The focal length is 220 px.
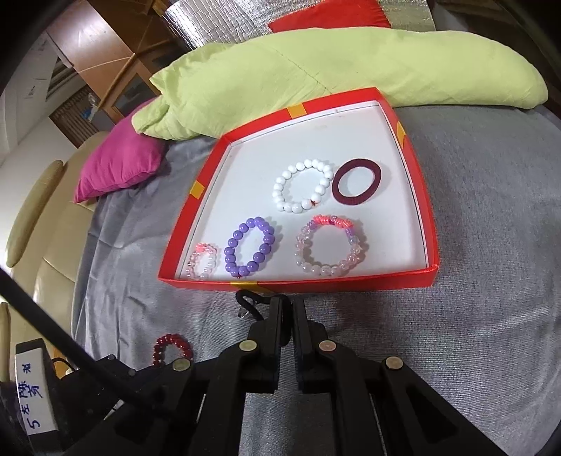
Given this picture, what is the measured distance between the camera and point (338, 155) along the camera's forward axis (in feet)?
0.69

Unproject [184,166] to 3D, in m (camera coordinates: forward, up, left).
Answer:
(0.469, 0.201, 0.247)

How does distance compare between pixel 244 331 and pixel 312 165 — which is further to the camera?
pixel 312 165

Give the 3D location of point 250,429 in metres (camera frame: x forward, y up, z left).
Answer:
(0.119, -0.139, 0.026)

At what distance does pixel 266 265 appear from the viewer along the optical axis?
0.18 m

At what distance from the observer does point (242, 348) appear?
0.08 meters

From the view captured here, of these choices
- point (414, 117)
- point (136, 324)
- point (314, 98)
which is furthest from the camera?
point (314, 98)

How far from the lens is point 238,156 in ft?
1.03

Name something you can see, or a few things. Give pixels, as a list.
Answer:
- grey bedspread [473,218]

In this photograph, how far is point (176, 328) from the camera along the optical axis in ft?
0.66

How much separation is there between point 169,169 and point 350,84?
0.49 metres

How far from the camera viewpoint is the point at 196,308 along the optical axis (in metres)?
0.20

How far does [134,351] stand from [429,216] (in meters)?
0.35

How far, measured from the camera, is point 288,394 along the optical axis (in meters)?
0.12

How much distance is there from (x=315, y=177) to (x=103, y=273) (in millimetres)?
566

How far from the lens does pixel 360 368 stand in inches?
2.83

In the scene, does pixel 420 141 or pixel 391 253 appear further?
pixel 420 141

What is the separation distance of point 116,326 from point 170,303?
16.8cm
